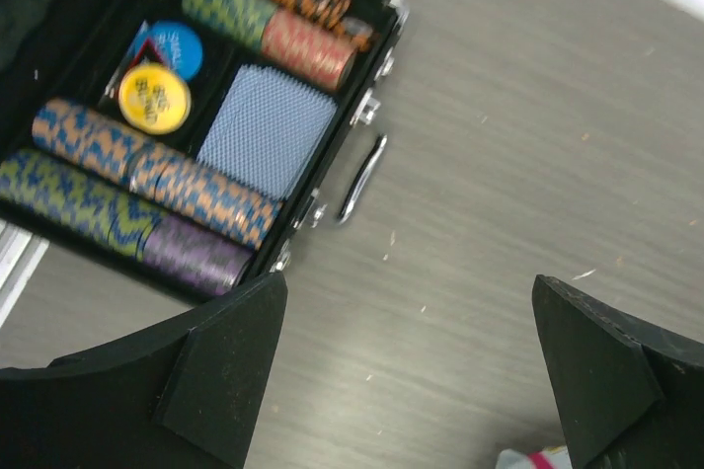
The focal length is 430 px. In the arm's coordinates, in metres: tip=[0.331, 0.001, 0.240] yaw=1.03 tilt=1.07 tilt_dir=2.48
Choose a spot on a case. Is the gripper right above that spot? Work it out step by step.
Case: pixel (74, 51)
Where the gripper would land: (357, 303)
Gap right in the image ≈ -0.216 m
Gap up in the image ≈ 0.183 m
Image right, in the arm's axes = (cos(yaw), sin(yaw)) = (cos(1.03), sin(1.03)) = (0.515, 0.857)
Image up, in the arm's axes = (-sin(yaw), cos(yaw)) = (-0.857, 0.515)
Move = gap right × image right + gap up × image up = -0.216 × (0.515, 0.857) + 0.183 × (-0.857, 0.515) = (-0.268, -0.091) m
Goal = tip + move = (0.331, 0.001) + (-0.268, -0.091) = (0.063, -0.090) m
Length of the move = √((-0.268)² + (-0.091)²) = 0.283 m
Lined up (within 0.02 m)? 0.283 ≥ 0.02, so no
